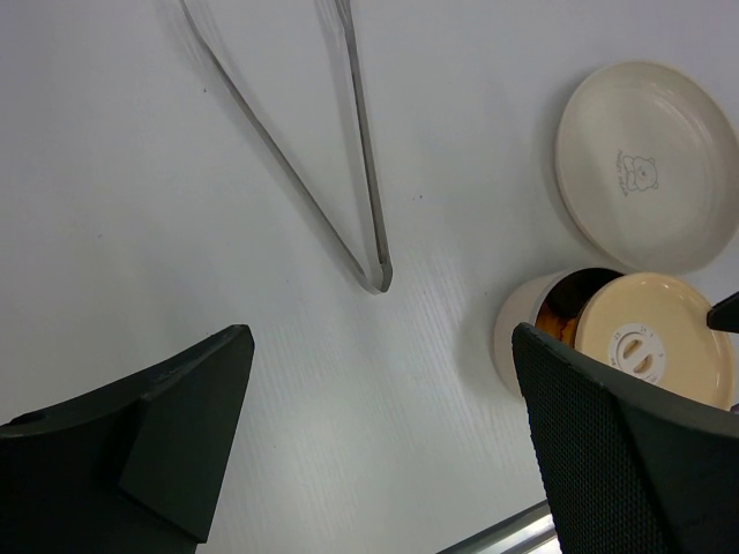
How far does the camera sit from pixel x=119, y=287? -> 31.6 cm
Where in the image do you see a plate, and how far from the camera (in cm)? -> x=647, y=163, 42.2 cm
